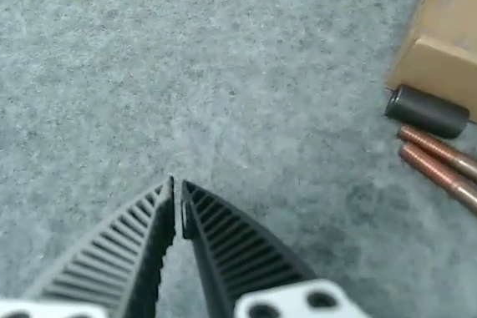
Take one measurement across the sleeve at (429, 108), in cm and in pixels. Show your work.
Physical size: about 1.7 cm
Edges: (422, 128), (434, 96)
Size in pixels = sqrt((434 - 422)^2 + (128 - 96)^2) = 34 px
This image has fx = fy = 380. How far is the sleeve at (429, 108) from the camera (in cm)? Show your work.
Distance = focal length * physical size / size in pixels = 380 * 1.7 / 34 = 19.0 cm
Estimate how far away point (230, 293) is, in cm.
8.1
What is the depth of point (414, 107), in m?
0.186
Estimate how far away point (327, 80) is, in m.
0.215
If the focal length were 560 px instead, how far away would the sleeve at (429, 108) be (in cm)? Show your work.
Distance = focal length * physical size / size in pixels = 560 * 1.7 / 34 = 28.0 cm
